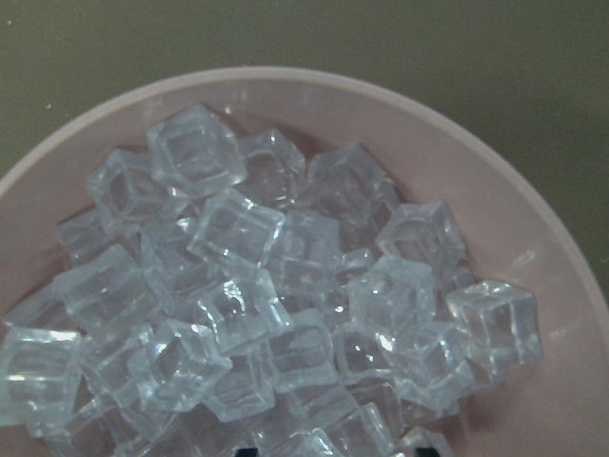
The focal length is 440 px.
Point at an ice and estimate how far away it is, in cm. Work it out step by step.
Position in the image: (197, 161)
Endpoints: (174, 114), (212, 194)
Apparent size = √((212 - 174)² + (194 - 114)²) = 89 px
Real size ≈ 2.8 cm
Depth = focal length × real size / apparent size = 440 × 2.8 / 89 = 13.8 cm
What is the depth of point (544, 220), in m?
0.118
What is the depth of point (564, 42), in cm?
21.4
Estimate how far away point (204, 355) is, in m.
0.153
